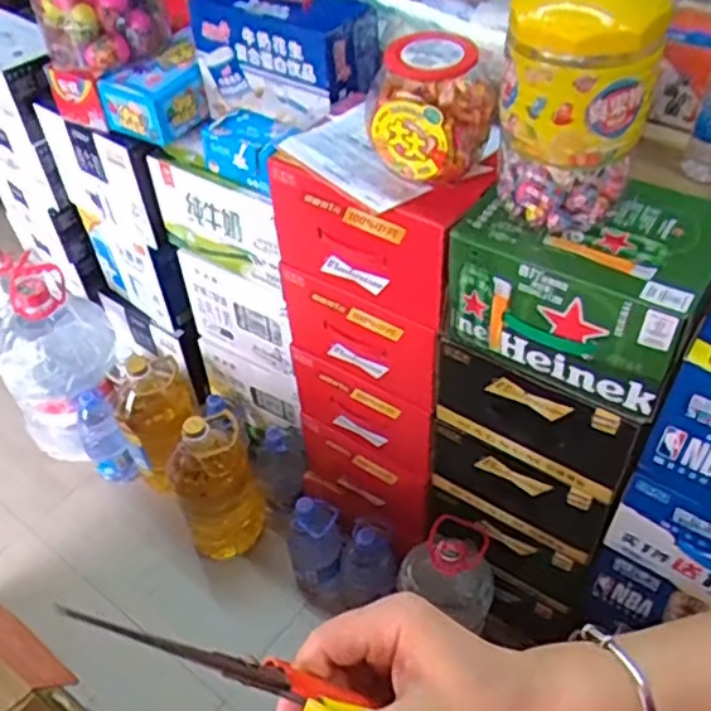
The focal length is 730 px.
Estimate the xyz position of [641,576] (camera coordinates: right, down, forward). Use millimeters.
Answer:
(416, 322, 1069)

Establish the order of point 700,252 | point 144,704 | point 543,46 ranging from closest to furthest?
point 543,46 → point 700,252 → point 144,704

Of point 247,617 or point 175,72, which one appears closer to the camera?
point 175,72

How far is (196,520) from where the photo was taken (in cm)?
149.2

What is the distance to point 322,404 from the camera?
4.207 feet

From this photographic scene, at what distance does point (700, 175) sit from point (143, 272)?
105.1cm

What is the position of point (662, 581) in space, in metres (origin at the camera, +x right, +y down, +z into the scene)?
(0.436, 0.321, 1.044)

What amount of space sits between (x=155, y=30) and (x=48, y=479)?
3.410 ft

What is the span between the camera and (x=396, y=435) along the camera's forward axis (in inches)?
47.48

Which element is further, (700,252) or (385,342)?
(385,342)

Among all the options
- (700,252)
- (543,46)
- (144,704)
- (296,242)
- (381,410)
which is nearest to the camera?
(543,46)

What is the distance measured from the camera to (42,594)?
151.7 centimetres

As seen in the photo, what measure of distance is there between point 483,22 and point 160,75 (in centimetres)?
56.1

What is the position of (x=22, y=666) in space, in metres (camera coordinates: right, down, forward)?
(-0.331, 0.308, 0.729)

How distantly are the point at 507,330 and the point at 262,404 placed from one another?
77.5 cm

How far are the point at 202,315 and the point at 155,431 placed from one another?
270 millimetres

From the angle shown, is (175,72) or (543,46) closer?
(543,46)

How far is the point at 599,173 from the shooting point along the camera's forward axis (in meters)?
0.816

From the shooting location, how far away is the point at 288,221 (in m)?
1.027

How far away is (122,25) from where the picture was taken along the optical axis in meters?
1.248

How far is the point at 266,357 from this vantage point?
4.674ft

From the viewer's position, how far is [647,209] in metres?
0.844

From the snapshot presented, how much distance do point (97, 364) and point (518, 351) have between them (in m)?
1.068
